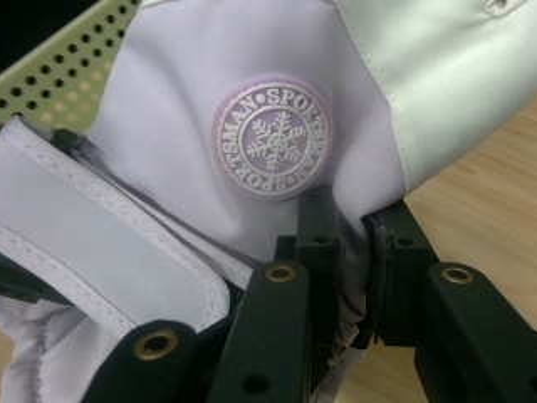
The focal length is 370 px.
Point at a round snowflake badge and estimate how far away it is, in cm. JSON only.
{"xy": [272, 140], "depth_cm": 9.1}
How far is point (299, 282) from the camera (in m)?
0.068
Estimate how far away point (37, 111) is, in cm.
32.7
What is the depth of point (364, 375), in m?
0.223
